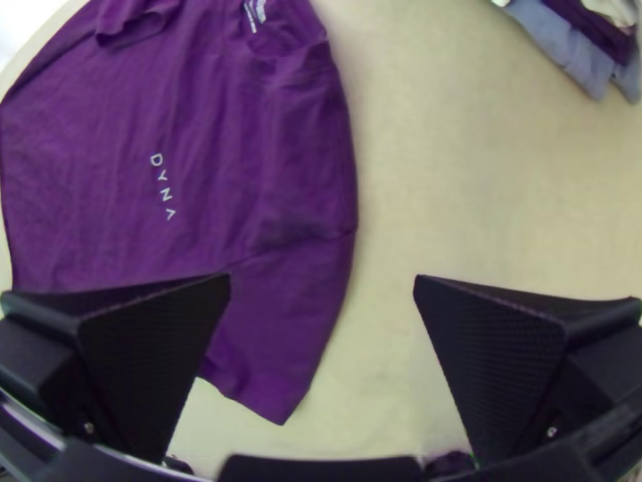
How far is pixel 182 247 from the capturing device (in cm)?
24.6

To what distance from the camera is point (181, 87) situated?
0.730 ft

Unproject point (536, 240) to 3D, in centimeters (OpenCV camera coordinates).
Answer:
(16.4, 0.5, 19.2)

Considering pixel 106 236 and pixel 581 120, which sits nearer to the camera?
pixel 581 120

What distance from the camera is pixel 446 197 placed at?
20.2 centimetres

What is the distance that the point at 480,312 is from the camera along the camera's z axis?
0.07 metres

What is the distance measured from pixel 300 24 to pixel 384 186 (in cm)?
14.3

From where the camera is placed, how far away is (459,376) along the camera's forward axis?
0.08 meters

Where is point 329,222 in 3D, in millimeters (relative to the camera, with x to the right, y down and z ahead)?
(6, -12, 208)

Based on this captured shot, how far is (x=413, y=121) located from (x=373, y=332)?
15.9 cm

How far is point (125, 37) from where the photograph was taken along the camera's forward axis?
22.4 cm

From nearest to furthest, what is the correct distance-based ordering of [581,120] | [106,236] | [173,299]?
[173,299] → [581,120] → [106,236]

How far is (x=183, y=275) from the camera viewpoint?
0.825ft

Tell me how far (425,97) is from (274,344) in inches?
8.86

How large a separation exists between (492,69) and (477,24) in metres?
0.04

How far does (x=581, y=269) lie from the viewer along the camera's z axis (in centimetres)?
18.7

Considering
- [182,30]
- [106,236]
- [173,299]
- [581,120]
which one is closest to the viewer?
[173,299]

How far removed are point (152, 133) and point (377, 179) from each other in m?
0.20

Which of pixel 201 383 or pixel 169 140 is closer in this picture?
pixel 169 140

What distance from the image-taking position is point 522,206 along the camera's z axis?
0.19m

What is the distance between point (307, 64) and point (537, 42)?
0.18m

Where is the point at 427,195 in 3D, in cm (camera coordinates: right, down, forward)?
(7.5, -3.0, 20.4)
